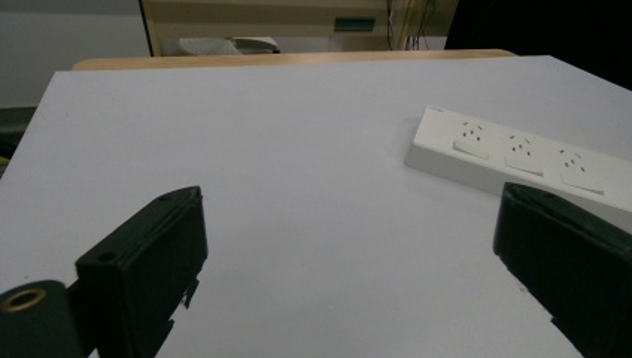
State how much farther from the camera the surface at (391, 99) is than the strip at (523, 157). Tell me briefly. About 4.6 inches.
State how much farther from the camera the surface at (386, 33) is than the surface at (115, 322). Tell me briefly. About 63.4 inches.
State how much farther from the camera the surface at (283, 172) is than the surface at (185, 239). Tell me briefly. About 7.4 inches.
